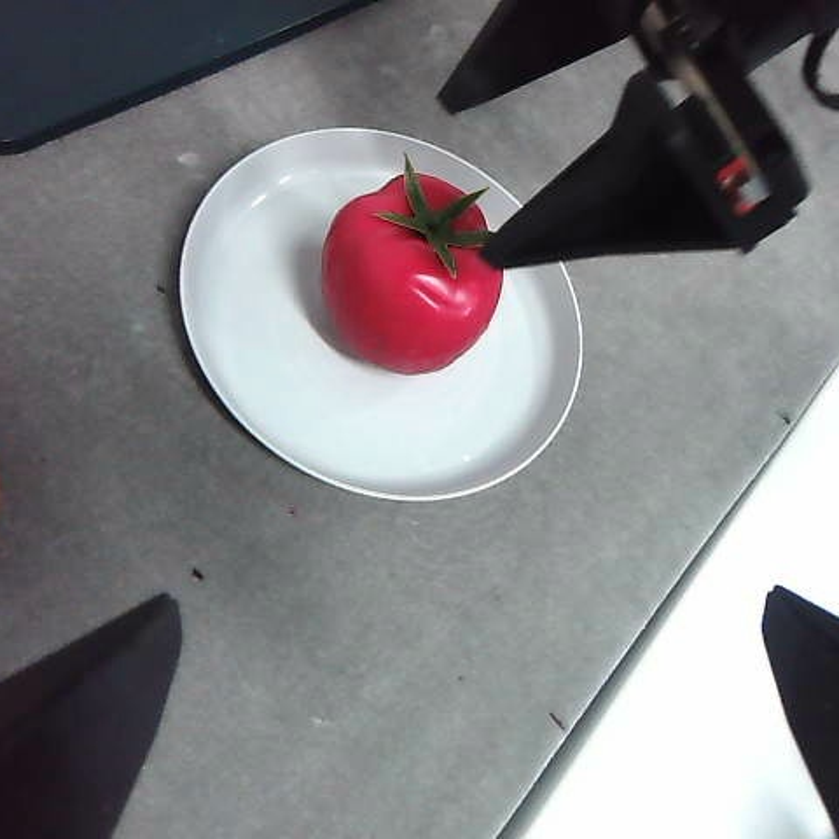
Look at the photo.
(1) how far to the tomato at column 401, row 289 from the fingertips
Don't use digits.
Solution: twenty-one centimetres
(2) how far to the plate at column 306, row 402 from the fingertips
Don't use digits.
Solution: twenty-three centimetres
